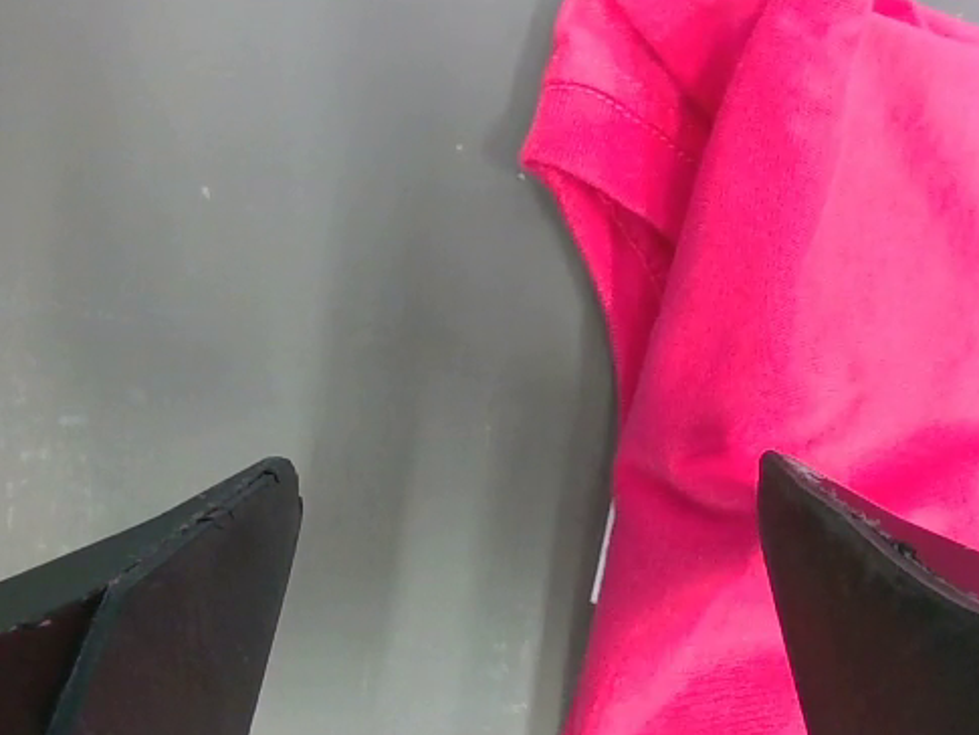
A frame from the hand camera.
Question: Relative to the TCP, is the red cloth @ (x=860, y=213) off to the right? Reply YES or NO.
Answer: YES.

Question: How much further along its pointing direction must the tool tip go to reach the level of the red cloth? A rough figure will do.
Answer: Approx. 2 in.

